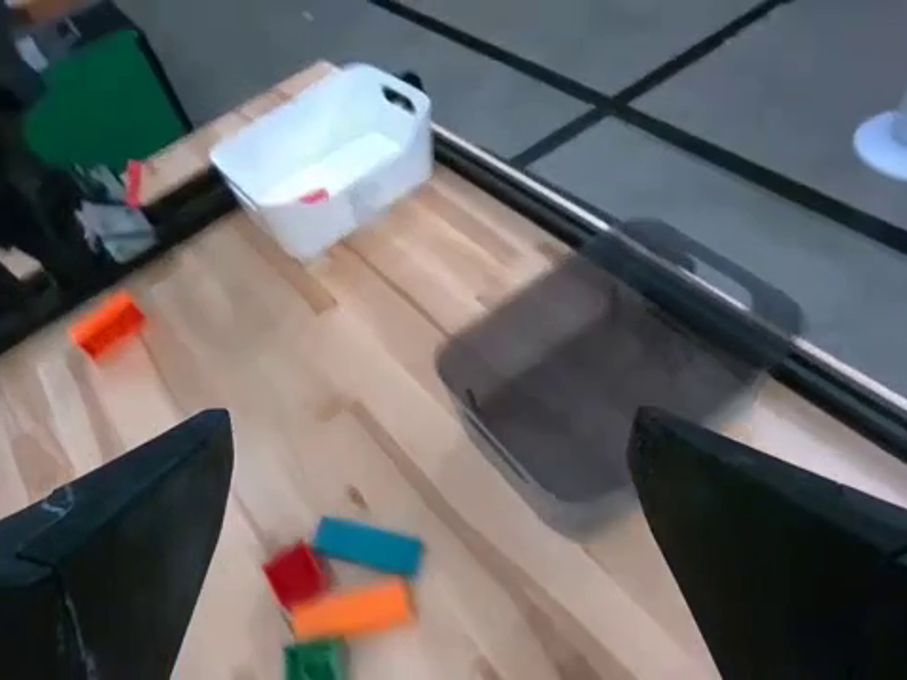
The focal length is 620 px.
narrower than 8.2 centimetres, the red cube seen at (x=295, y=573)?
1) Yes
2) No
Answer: 1)
